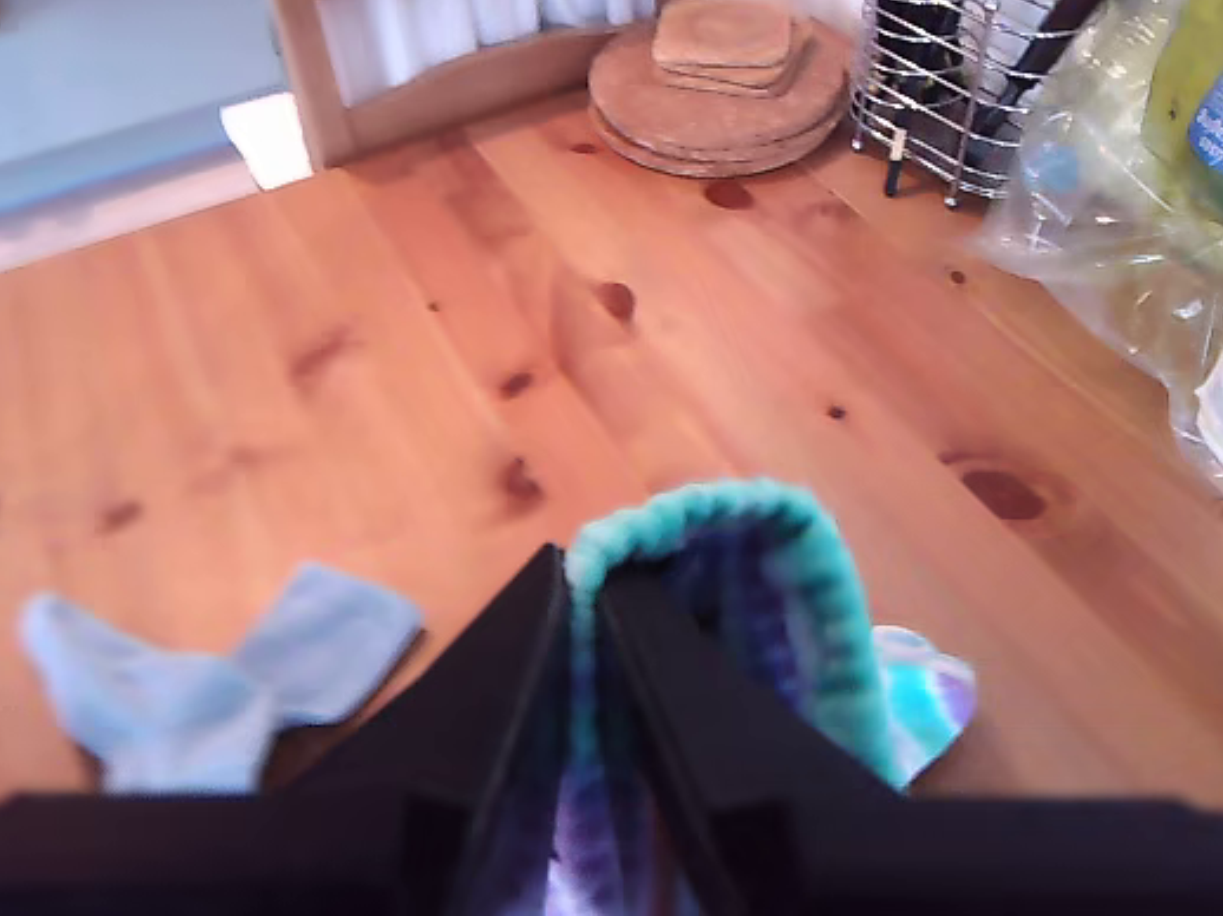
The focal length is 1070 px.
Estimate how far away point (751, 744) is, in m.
0.085
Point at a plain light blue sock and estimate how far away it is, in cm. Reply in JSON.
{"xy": [173, 721], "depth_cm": 41.8}
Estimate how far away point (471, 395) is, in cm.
60.0
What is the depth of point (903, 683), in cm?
42.1
